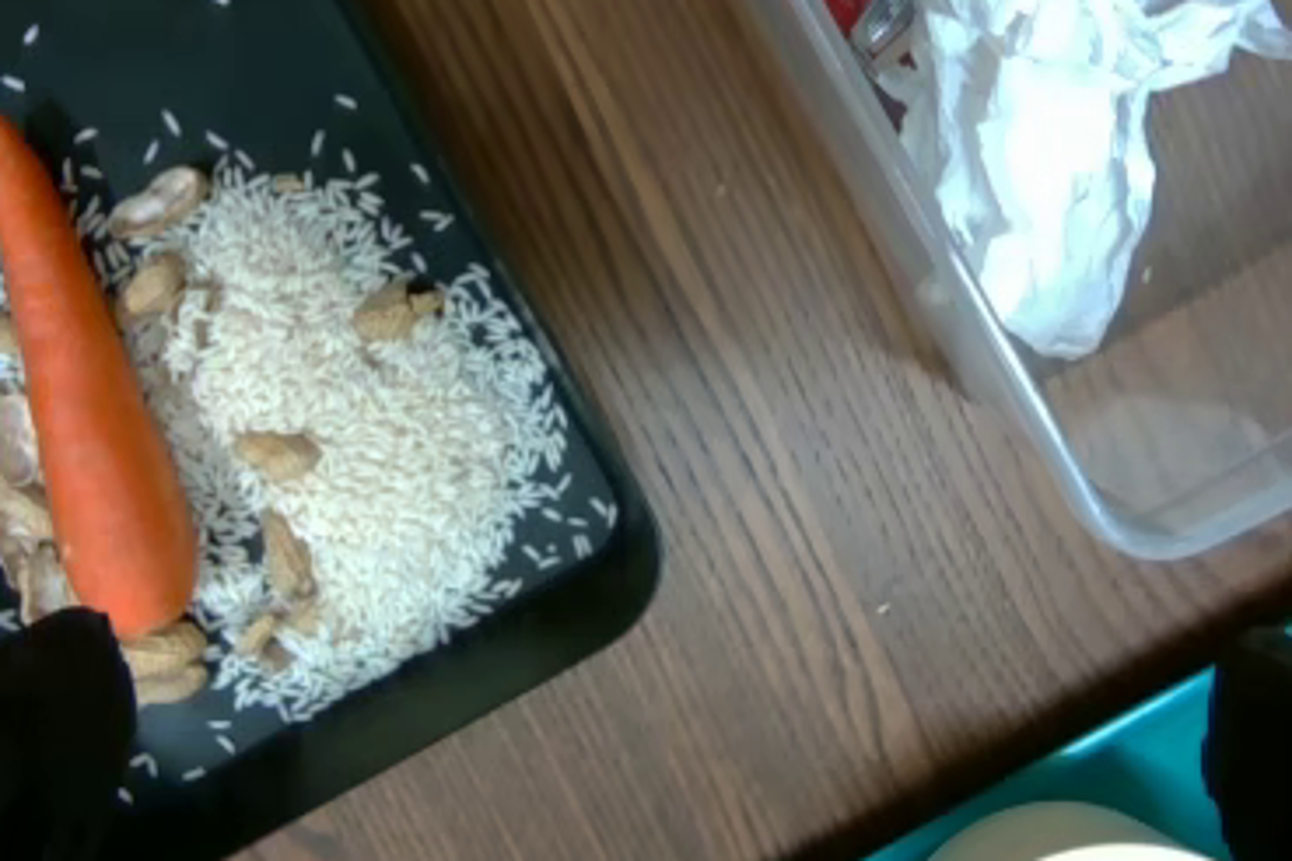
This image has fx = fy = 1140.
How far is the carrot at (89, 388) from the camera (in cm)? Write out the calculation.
Physical span ~ 12.6 cm
Edge pixels: (29, 149), (150, 631)
Span in the image = sqrt((150 - 29)**2 + (631 - 149)**2) = 497 px
Depth = focal length * physical span / span in the image = 1140 * 12.6 / 497 = 28.9 cm
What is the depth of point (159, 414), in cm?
29.8
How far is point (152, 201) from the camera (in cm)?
29.5
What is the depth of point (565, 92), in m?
0.308
